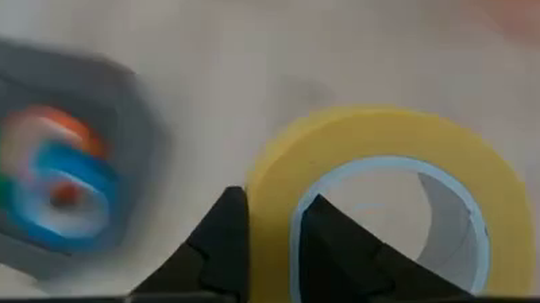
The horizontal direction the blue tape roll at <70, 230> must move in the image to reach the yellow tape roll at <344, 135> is right.
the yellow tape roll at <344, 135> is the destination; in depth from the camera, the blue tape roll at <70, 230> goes closer
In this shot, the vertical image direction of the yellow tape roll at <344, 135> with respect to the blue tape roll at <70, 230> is up.
